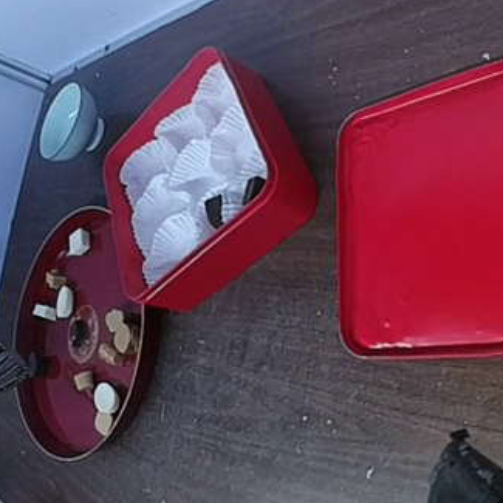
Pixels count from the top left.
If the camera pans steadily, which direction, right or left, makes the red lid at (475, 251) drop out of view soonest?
Left.
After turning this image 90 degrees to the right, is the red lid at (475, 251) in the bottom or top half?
Bottom.
